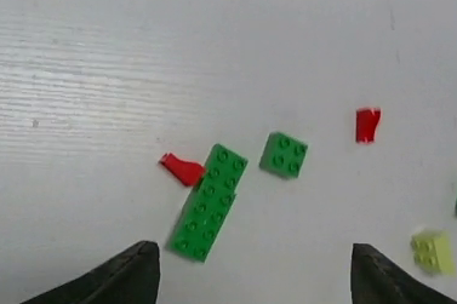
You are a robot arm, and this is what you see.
Q: The small green brick at (283,159) is not as close as the small red lego at (188,171) to which side edge of the photo, right or left?
A: left
Q: Does nudging the small green brick at (283,159) on its right side, as the camera sees it, move it closer or farther, relative to the small red lego at (188,171)?
A: closer
